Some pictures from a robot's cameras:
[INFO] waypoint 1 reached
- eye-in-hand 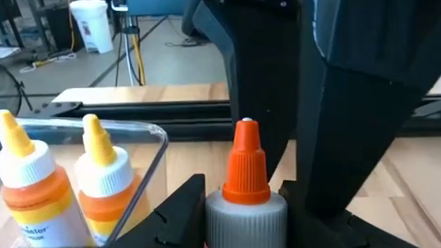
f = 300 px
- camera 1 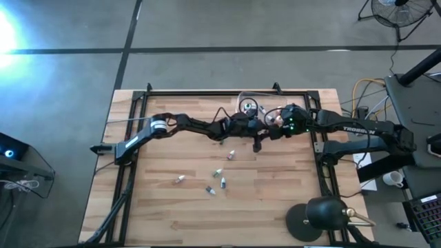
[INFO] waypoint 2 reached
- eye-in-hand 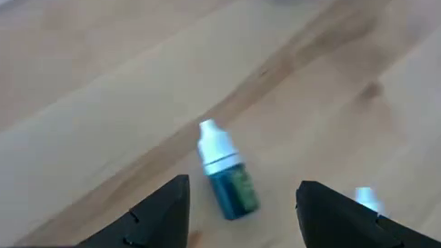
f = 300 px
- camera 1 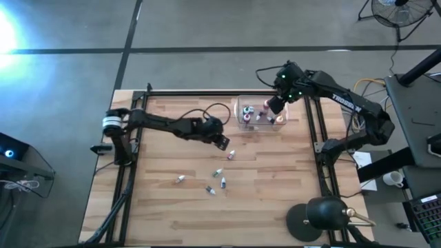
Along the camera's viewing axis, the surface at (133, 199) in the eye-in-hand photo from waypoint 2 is 13.6 centimetres out.
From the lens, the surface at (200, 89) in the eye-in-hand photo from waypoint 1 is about 48.9 centimetres away.
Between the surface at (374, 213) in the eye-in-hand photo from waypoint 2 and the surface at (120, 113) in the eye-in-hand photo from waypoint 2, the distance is 11.5 centimetres.
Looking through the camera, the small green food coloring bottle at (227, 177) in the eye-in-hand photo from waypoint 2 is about 13.6 centimetres away.
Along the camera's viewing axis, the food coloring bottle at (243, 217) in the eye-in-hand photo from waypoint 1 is 7.7 centimetres out.
